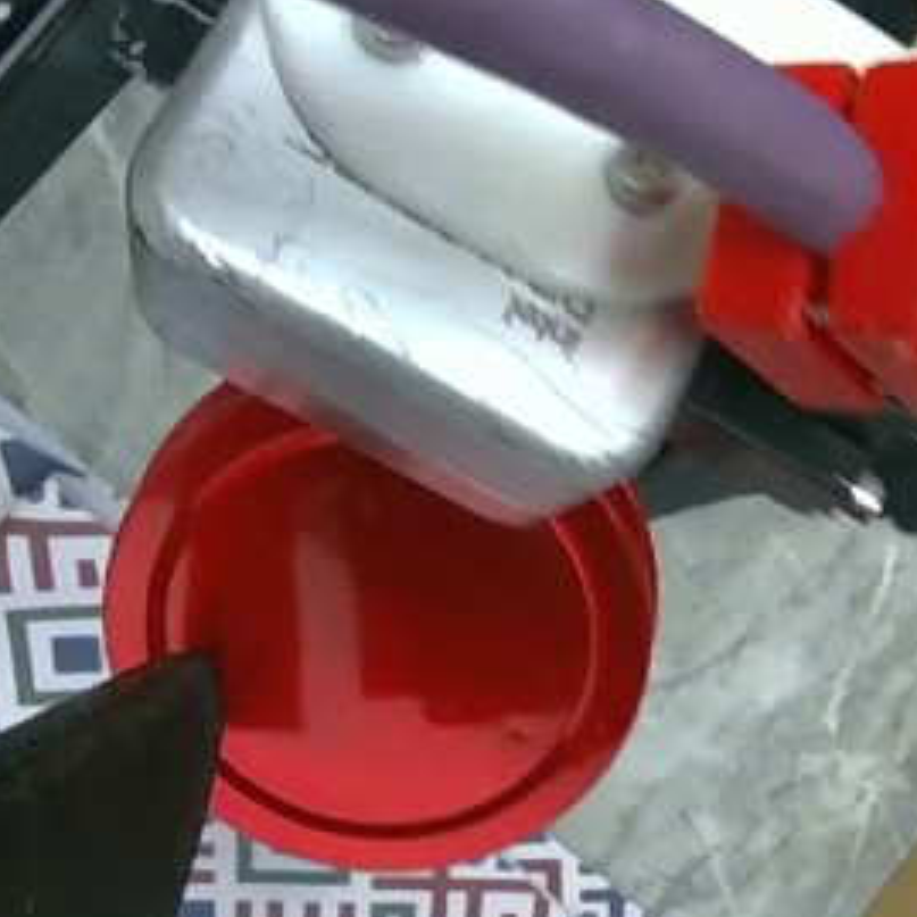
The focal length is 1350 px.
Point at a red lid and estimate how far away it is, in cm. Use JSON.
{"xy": [431, 666], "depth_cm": 15.5}
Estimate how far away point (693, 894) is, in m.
0.31
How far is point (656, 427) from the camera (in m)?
0.10
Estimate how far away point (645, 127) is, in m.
0.07
